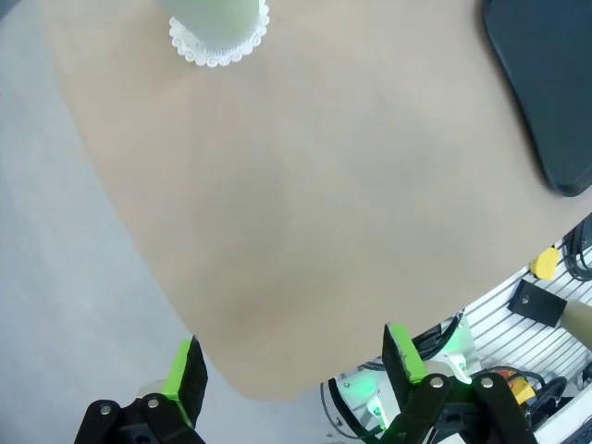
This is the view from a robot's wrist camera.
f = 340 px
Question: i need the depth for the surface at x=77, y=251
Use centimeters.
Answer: Looks like 120.0 cm.

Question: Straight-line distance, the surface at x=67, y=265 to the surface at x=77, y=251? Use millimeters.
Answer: Just about 96 mm.

